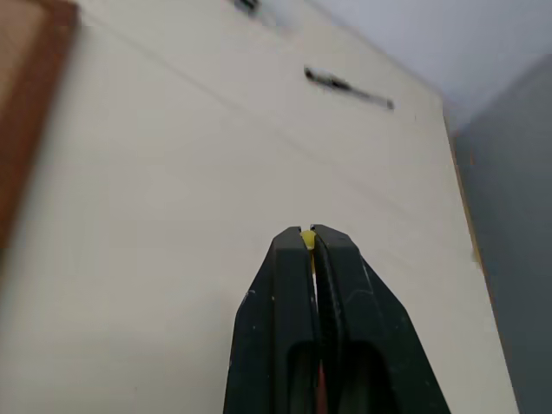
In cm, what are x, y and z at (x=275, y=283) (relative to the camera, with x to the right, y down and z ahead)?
(0.0, 1.5, 6.8)

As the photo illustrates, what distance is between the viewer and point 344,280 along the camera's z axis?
6.8 cm

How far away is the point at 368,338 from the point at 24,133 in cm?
20.3

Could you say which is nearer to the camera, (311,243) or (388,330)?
(388,330)

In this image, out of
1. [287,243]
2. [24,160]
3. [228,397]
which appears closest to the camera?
[228,397]

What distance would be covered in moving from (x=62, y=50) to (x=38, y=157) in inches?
3.89

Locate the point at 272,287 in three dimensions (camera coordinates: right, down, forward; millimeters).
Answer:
(-1, 17, 69)

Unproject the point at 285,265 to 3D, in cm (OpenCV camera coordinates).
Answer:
(0.2, 1.2, 7.2)

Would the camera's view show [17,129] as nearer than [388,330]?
No

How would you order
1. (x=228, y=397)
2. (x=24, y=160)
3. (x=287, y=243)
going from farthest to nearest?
(x=24, y=160) → (x=287, y=243) → (x=228, y=397)

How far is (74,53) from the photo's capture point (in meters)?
0.24

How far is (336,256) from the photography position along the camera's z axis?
0.242 feet

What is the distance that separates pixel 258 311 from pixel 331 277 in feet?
0.05

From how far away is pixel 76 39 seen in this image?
248mm

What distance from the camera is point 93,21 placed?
0.905ft

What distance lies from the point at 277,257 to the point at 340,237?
0.059 feet

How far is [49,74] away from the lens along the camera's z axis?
211 mm

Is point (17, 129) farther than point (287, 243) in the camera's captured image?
Yes

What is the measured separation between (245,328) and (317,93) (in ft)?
1.29

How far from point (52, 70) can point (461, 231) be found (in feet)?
1.41

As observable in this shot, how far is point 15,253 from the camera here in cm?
14.8

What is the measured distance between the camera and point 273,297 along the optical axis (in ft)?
0.22

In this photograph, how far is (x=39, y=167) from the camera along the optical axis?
6.90 inches
